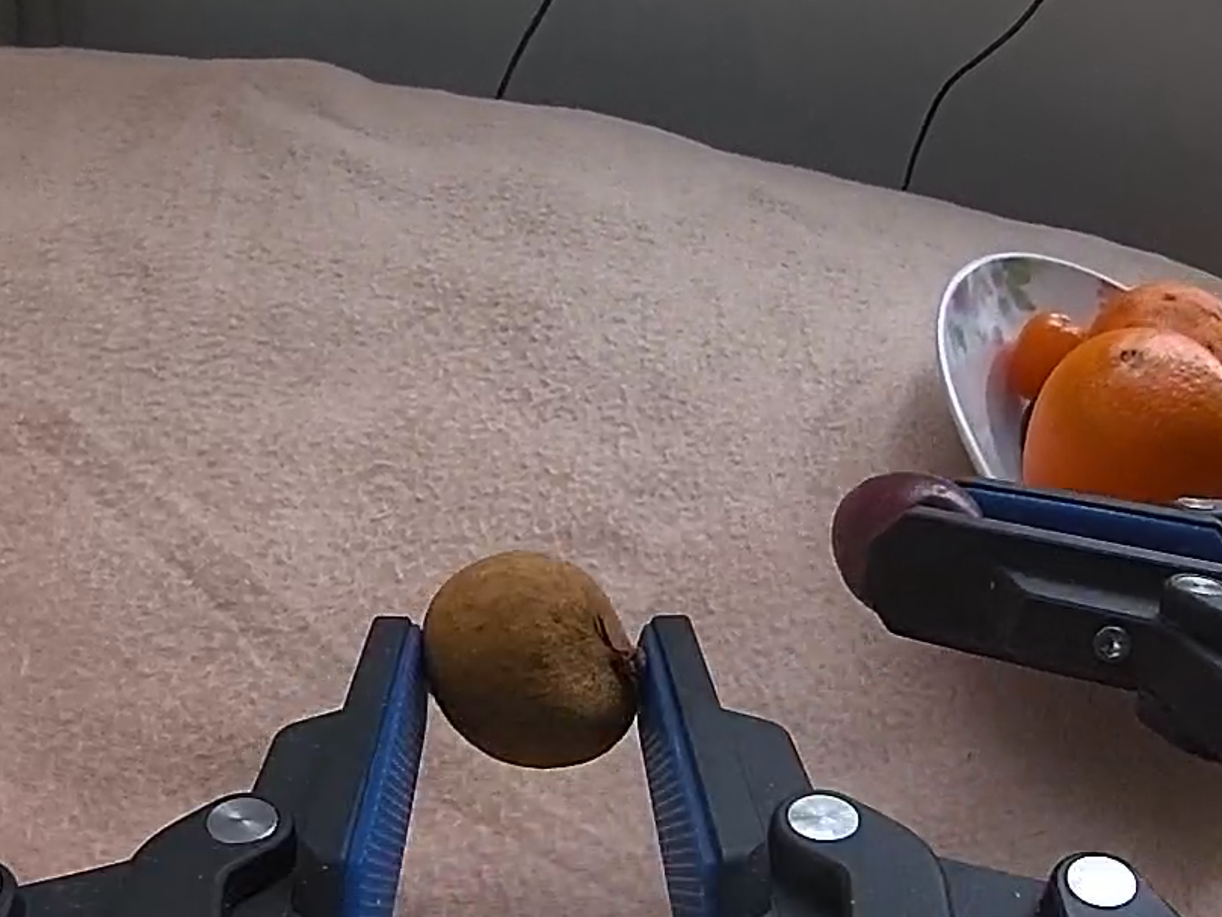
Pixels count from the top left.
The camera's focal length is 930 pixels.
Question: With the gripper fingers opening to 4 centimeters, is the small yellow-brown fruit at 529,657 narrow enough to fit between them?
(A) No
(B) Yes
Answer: (B) Yes

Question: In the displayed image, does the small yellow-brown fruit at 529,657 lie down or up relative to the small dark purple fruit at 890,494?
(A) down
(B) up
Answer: (A) down

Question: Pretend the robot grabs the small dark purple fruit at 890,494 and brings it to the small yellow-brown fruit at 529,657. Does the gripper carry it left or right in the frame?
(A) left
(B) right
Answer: (A) left

